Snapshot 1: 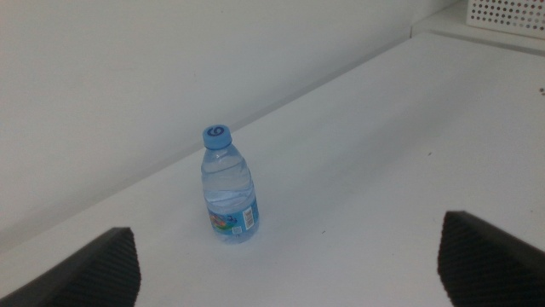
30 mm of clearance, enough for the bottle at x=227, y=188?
No.
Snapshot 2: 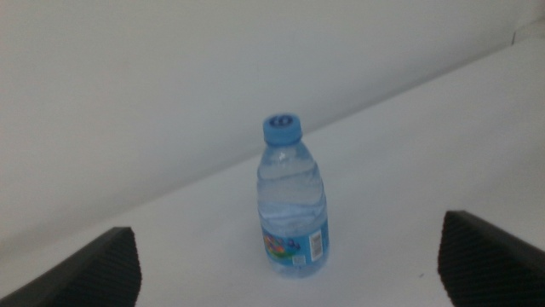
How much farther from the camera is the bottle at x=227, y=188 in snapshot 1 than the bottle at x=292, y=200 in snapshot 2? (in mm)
127 mm.
